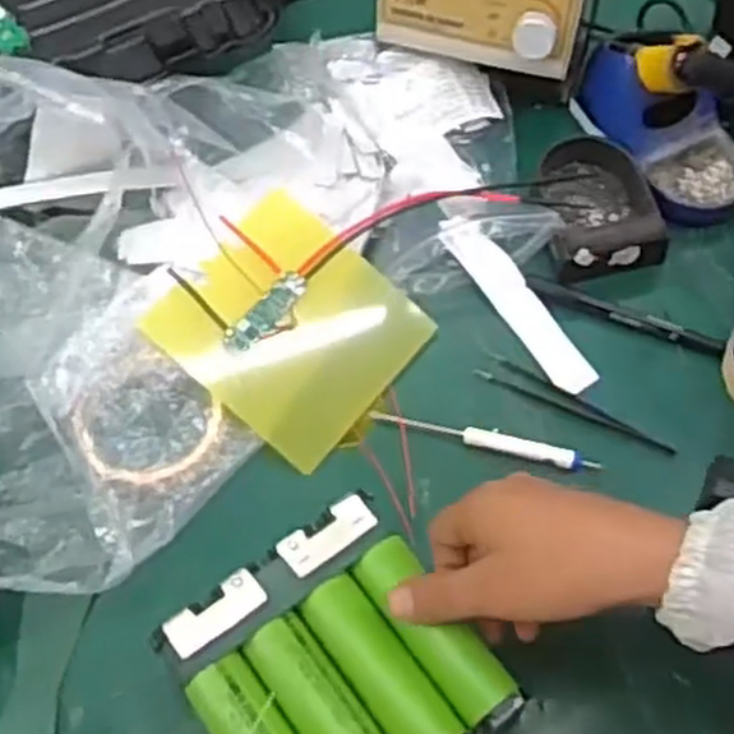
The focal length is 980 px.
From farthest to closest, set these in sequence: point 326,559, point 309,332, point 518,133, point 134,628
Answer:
1. point 518,133
2. point 309,332
3. point 134,628
4. point 326,559

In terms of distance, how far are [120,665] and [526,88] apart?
48.0 centimetres

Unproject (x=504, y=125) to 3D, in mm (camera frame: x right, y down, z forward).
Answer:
(101, -176, 716)

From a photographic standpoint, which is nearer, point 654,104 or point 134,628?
point 134,628

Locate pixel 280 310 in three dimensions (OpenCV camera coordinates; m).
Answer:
(-0.054, -0.035, 0.621)

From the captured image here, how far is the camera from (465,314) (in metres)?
0.645

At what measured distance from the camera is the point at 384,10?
0.683 metres

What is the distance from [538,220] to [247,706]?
358 mm

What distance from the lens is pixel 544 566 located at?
1.513 feet

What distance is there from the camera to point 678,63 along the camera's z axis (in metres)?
0.636

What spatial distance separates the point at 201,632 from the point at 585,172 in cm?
41.6

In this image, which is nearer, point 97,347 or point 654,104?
point 97,347

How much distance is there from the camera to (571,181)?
69.8cm

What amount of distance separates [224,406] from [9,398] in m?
0.122

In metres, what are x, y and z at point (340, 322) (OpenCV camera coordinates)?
(-0.017, -0.028, 0.626)

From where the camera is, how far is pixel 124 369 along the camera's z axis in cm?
59.5

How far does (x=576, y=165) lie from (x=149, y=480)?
0.369 meters

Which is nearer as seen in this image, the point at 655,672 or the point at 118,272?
the point at 655,672

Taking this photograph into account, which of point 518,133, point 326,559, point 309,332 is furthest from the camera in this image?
point 518,133

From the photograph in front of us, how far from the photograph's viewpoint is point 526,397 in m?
0.626

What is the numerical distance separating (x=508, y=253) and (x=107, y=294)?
26.2 cm

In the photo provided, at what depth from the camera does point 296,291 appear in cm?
62.6

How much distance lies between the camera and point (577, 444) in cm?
61.4
